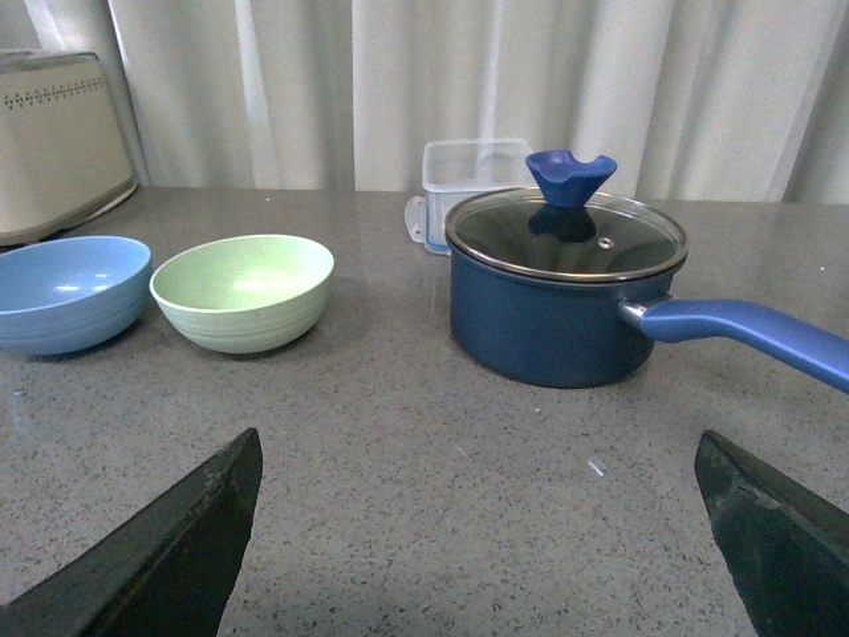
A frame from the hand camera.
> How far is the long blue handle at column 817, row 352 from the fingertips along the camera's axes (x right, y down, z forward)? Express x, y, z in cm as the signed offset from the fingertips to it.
(16.8, -1.0, 13.4)
